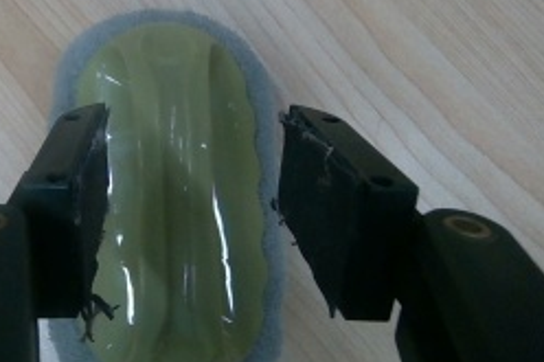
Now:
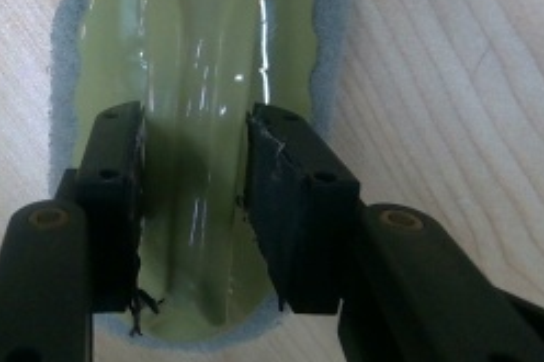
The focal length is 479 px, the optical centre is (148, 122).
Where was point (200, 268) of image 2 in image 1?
[196, 298]
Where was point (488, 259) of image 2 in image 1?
hidden
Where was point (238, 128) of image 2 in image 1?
[208, 172]
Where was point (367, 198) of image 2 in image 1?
hidden
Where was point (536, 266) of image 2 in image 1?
hidden
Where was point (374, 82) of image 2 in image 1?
hidden
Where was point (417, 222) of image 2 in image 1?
on the gripper
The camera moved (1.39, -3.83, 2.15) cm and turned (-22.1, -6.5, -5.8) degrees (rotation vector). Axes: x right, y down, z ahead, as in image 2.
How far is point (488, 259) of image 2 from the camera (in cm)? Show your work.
Same point in image 1: hidden, so can't triangulate
Estimated depth ≈ 16.0 cm
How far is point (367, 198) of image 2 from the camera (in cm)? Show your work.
Same point in image 1: hidden, so can't triangulate
Estimated depth ≈ 15.8 cm
